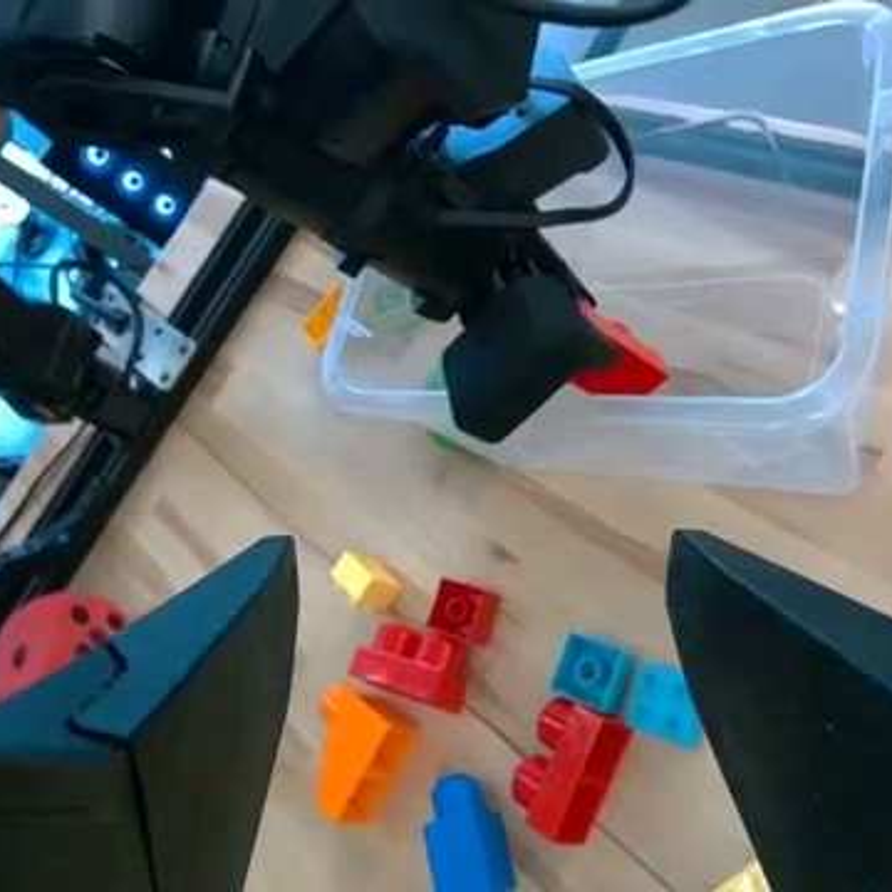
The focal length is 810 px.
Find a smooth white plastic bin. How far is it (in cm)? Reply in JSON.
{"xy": [737, 263], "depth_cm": 47.4}
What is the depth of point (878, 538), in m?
0.379
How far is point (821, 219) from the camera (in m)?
0.455
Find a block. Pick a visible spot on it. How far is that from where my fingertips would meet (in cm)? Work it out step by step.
Where the fingertips would meet: at (499, 581), depth ≈ 10.9 cm
Block: at (467, 838), depth ≈ 40.5 cm
Forward = object depth - fingertip depth = 40.5 - 10.9 = 29.6 cm
Right of the fingertips ≈ 1.3 cm
Down from the fingertips ≈ 18.0 cm
Distance = √(forward² + right² + down²) = √(29.6² + 1.3² + 18.0²) = 34.7 cm
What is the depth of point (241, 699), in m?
0.081
